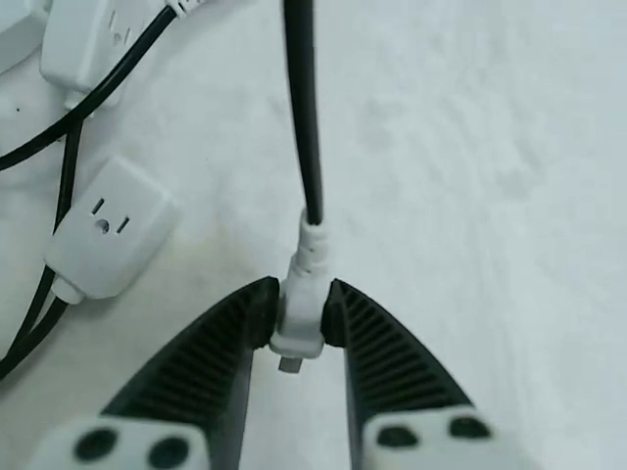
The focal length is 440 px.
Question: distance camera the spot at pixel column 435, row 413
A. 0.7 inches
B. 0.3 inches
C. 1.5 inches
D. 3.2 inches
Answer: D.

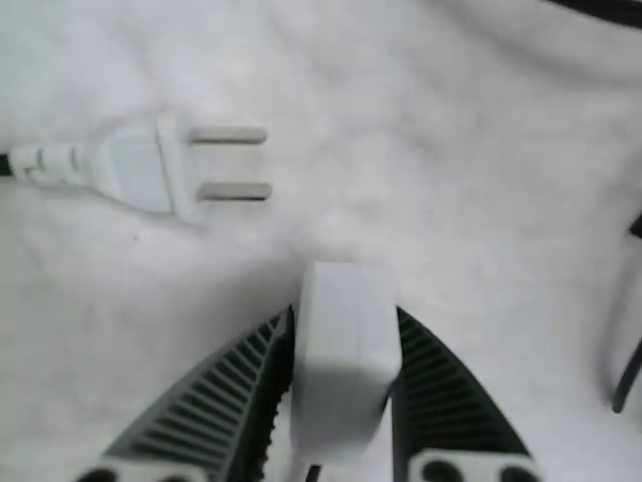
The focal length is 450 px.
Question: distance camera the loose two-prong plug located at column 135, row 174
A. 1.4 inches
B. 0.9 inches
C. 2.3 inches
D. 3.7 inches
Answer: D.

